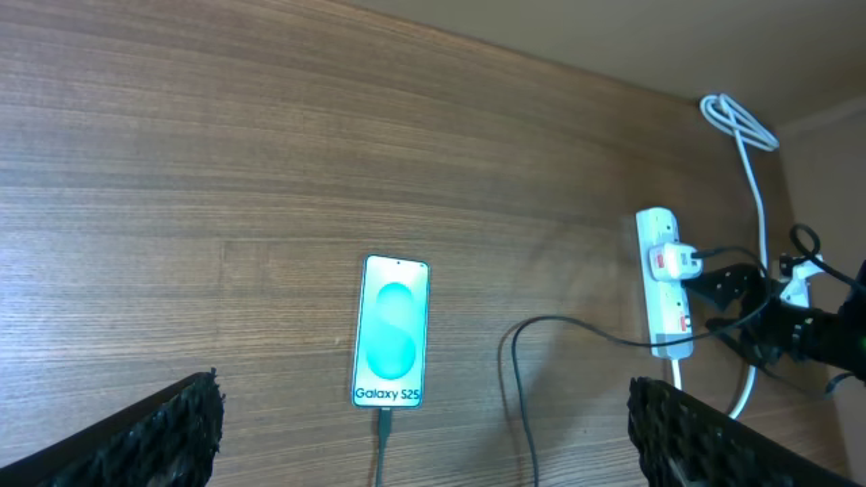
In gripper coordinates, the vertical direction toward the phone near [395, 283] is down.
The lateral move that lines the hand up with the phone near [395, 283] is 3.9 cm left.
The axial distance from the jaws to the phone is 31.4 cm.
